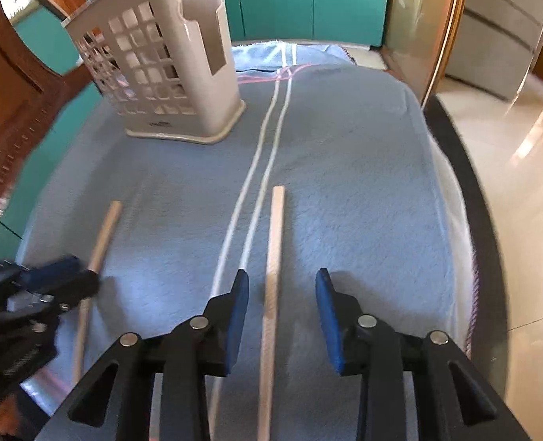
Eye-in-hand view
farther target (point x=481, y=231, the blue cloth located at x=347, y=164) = point x=481, y=231
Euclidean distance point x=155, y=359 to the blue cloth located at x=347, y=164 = 156 mm
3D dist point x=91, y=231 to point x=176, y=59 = 153 mm
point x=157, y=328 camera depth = 125 mm
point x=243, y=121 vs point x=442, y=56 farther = point x=442, y=56
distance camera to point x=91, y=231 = 168 mm
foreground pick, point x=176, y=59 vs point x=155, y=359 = point x=155, y=359
